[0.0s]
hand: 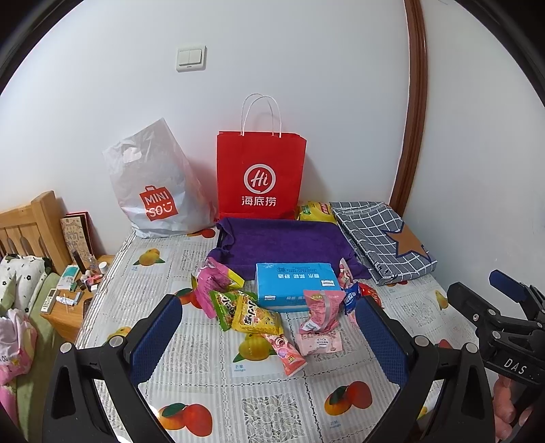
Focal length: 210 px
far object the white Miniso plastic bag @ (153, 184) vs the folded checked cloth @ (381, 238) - the folded checked cloth
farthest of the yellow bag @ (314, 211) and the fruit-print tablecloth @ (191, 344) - the yellow bag
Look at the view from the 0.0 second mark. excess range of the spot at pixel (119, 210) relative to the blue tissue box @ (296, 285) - 27.1 centimetres
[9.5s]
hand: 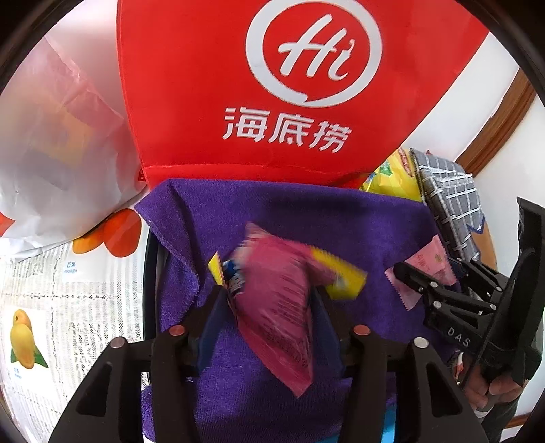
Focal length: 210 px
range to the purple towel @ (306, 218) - 20.5 centimetres
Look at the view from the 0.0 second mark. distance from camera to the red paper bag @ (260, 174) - 53.7 centimetres
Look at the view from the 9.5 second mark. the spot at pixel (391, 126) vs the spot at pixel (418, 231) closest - the spot at pixel (391, 126)
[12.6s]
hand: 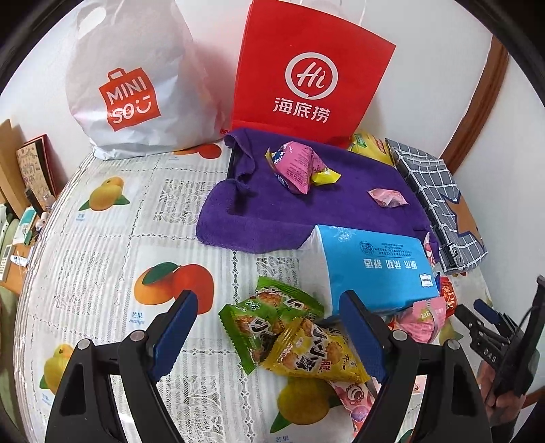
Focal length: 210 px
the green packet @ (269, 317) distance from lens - 14.4 centimetres
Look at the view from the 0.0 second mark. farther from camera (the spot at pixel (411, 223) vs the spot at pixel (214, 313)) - the spot at pixel (411, 223)
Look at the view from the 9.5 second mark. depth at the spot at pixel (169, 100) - 9.7 centimetres
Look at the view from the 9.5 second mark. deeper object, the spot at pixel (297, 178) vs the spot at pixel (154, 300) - the spot at pixel (297, 178)
